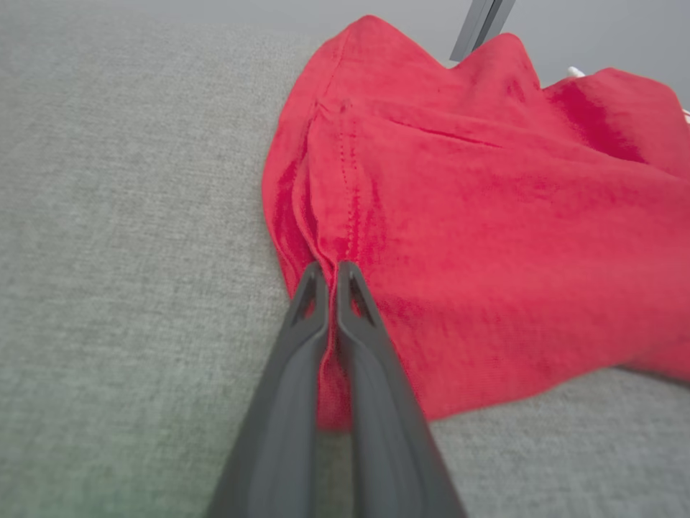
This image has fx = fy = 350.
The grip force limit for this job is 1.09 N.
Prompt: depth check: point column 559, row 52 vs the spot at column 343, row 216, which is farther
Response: point column 559, row 52

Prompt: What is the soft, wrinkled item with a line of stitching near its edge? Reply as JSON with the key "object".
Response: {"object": "red cloth"}

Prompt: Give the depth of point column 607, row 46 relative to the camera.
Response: approx. 52.6 cm

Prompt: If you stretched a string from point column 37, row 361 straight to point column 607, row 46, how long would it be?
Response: approx. 74.9 cm

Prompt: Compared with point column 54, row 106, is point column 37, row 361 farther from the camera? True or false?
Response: false

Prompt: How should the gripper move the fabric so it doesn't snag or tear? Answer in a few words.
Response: Pinch gently and lift slowly.

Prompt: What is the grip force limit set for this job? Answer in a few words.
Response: 1.09 N

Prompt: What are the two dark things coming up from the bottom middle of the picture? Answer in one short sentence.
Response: They are the gripper's two fingers.

